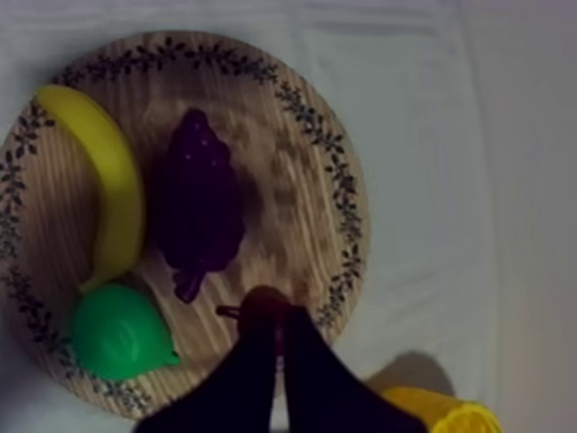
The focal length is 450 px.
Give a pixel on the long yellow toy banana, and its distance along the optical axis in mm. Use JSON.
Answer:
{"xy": [112, 184], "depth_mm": 273}

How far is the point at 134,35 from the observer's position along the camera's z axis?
0.305 m

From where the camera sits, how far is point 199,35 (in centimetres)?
32.1

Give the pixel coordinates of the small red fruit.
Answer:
[258, 302]

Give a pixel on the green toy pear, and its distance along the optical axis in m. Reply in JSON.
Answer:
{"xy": [118, 334], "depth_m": 0.258}

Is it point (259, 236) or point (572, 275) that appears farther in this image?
point (572, 275)

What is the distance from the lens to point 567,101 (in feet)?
1.201

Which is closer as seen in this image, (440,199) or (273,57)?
(273,57)

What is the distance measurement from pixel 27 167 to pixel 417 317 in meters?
0.372

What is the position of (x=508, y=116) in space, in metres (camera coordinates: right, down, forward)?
(0.234, -0.107, 0.428)

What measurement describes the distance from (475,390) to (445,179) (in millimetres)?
260

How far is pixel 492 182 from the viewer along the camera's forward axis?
0.461 meters

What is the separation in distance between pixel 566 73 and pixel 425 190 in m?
0.189

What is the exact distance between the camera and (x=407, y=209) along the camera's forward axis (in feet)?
1.356

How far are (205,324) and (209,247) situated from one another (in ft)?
0.260

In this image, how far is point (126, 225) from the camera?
280 millimetres

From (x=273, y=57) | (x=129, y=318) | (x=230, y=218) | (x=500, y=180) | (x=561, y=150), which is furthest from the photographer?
(x=500, y=180)

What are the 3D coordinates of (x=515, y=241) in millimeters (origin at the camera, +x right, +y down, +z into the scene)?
(251, 27, 452)

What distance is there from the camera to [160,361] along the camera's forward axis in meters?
0.288

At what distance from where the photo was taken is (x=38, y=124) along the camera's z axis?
0.276 m
